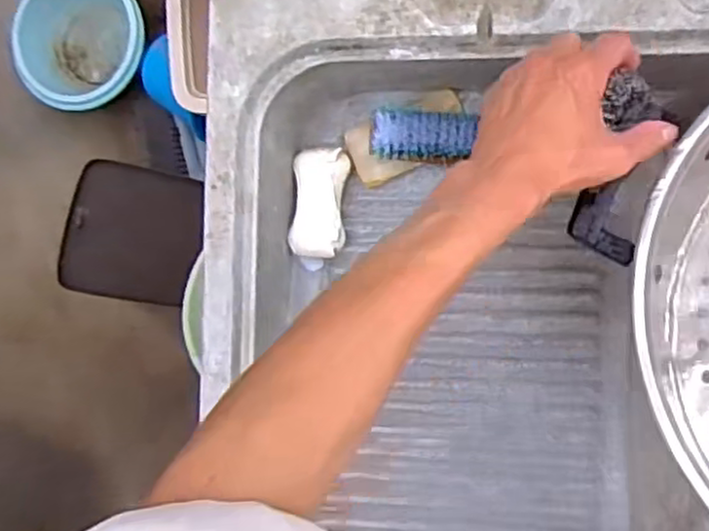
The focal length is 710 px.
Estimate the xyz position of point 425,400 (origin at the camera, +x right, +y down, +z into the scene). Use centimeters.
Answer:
(5.8, 10.8, 57.4)

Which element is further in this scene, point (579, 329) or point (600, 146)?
point (579, 329)

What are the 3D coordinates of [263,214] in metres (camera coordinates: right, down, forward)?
(-0.068, -0.040, 0.568)

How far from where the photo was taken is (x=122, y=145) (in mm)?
1530

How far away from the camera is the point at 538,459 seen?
543 mm

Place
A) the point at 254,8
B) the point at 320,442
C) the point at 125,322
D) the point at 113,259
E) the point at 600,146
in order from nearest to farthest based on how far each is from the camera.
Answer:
the point at 320,442 < the point at 600,146 < the point at 254,8 < the point at 113,259 < the point at 125,322

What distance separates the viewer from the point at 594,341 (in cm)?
54.4

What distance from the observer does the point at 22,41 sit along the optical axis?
1423 mm

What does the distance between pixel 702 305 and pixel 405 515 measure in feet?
0.91

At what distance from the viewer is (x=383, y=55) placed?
0.52 metres

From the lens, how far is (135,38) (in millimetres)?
1422

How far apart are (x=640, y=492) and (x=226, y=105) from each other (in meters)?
0.49

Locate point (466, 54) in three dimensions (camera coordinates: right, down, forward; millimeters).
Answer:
(83, -155, 510)

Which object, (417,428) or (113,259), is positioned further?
(113,259)

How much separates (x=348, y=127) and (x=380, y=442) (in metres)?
0.27

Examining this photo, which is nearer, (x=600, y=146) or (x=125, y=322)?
(x=600, y=146)

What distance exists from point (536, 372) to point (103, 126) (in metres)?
1.23

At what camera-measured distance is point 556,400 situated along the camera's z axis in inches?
21.44

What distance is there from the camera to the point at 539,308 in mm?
563

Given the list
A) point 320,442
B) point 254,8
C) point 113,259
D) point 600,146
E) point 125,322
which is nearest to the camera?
point 320,442

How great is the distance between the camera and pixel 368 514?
56.6 centimetres

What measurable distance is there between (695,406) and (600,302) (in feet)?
0.40

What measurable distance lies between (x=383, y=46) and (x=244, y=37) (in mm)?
105
